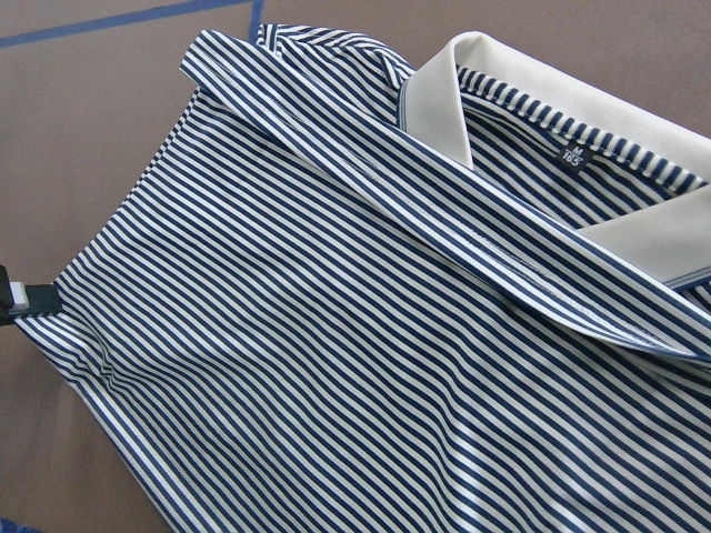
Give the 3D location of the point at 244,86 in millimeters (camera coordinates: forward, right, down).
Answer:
(338, -74, -118)

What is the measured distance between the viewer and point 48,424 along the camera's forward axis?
14.46 inches

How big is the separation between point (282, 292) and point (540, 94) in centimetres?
18.1

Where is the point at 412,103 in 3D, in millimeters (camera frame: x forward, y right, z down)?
(287, 31, -90)

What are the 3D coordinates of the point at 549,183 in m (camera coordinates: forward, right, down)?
(0.265, 0.099, -0.042)

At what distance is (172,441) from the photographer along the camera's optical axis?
325 mm

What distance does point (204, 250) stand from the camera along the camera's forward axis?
336 millimetres

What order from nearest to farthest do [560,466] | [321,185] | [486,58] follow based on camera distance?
[560,466] → [486,58] → [321,185]

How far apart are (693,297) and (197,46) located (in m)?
0.34

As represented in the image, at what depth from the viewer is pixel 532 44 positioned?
0.28 metres

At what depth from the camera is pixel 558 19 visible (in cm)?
27.8

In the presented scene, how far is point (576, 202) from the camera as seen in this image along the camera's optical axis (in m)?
0.26

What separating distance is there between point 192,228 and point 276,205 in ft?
0.20

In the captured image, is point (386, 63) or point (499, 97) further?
point (386, 63)

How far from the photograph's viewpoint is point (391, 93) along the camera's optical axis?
0.992ft

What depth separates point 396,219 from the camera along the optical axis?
0.28 m

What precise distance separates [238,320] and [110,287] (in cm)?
10.6

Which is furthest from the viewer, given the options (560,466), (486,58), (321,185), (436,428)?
(321,185)

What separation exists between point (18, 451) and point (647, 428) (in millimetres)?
408

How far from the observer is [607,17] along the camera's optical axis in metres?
0.27

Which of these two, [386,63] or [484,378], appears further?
[386,63]

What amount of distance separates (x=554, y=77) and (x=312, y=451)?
0.789ft

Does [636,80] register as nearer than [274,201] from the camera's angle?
Yes
